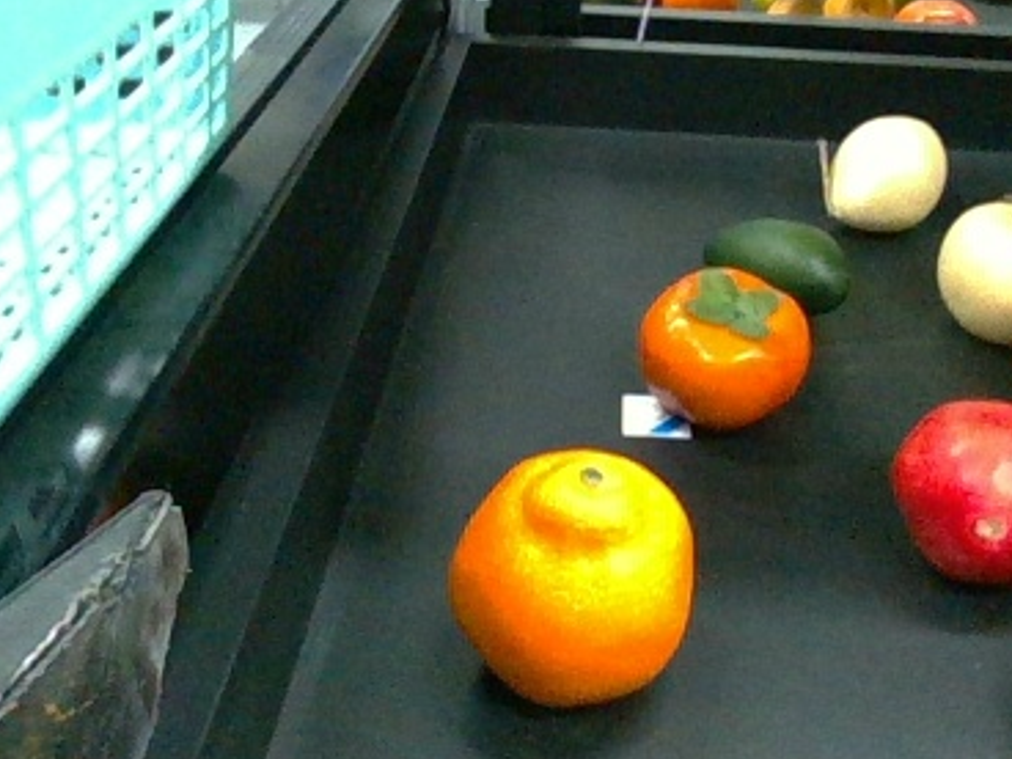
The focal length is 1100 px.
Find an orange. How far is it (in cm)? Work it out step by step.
Location: (573, 556)
Edge pixels: (572, 449), (572, 705)
Span in pixels = 705 - 449 = 256 px
Actual span ≈ 9.8 cm
Distance from the camera = focal length * actual span / span in pixels = 1100 * 9.8 / 256 = 42.1 cm
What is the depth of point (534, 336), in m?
0.69
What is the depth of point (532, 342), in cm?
68.2
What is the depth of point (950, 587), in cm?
50.5
